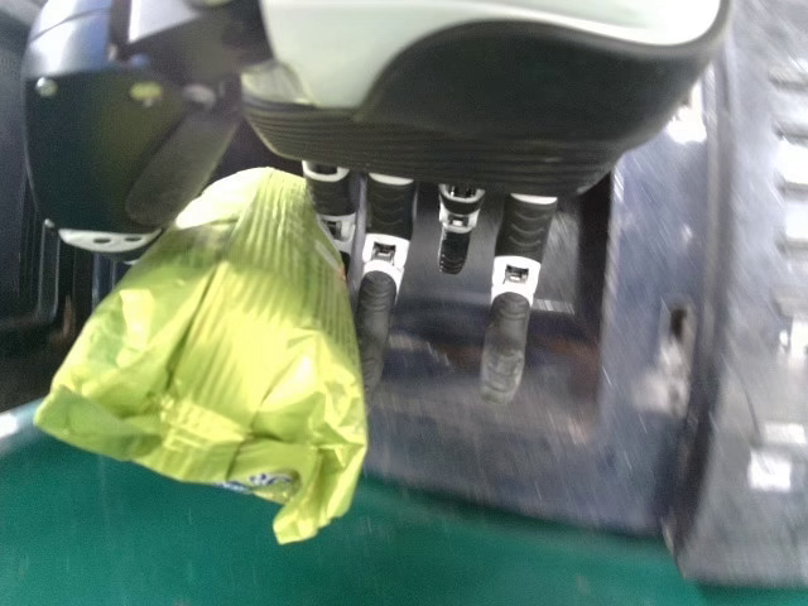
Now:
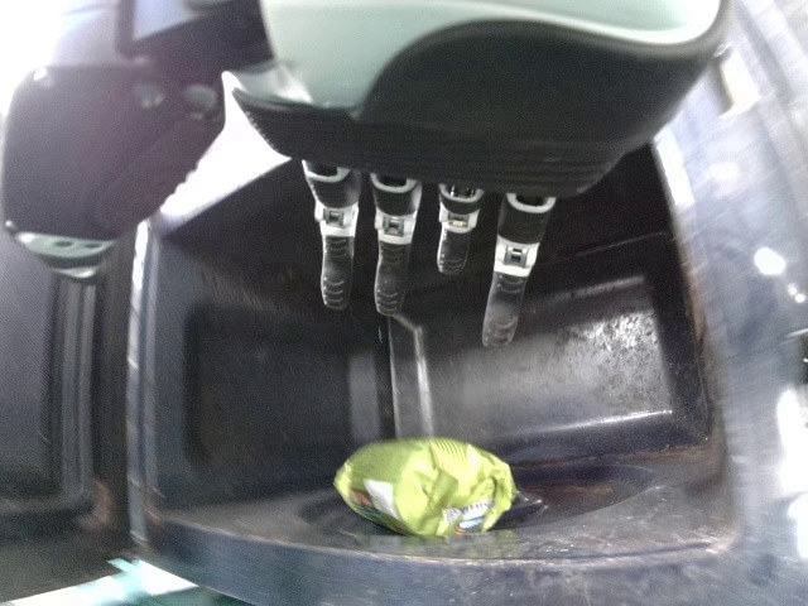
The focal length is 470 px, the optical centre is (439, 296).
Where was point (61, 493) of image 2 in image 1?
[34, 311]
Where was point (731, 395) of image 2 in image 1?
[615, 336]
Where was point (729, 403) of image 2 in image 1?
[612, 341]
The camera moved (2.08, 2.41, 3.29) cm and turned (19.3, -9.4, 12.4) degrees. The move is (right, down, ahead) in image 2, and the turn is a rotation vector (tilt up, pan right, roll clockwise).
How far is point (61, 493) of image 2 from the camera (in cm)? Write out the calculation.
In image 1: (34, 311)
Lens distortion: too large to triangulate
Depth ≈ 19.8 cm
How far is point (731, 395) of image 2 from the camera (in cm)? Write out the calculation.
In image 1: (615, 336)
Lens distortion: too large to triangulate
Depth ≈ 11.3 cm
